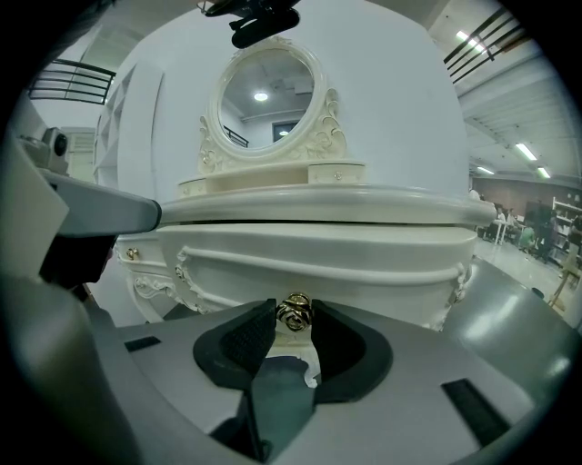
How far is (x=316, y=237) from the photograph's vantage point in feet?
0.318

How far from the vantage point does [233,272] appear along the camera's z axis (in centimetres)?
11.5

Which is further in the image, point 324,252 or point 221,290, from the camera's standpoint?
point 221,290

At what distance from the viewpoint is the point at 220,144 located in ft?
1.630

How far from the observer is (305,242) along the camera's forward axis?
3.88 inches

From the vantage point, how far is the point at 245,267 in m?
0.111

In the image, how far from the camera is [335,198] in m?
0.112

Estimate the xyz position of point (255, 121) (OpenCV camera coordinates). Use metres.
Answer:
(-0.994, -2.889, 2.911)

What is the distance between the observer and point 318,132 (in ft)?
1.430

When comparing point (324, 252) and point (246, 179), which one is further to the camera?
point (246, 179)

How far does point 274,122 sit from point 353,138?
11.576 ft

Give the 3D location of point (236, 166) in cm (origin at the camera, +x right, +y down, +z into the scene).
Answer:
(-24.0, -27.6, 51.7)

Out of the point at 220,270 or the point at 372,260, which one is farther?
the point at 220,270

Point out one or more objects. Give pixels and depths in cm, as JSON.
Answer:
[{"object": "drawer", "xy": [318, 258], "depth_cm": 9.8}, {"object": "gold knob", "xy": [294, 312], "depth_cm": 9.6}]

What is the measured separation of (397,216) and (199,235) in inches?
7.04

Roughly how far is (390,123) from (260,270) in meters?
0.675

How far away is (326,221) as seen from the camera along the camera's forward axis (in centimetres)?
12.0

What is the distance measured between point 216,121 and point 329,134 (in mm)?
509
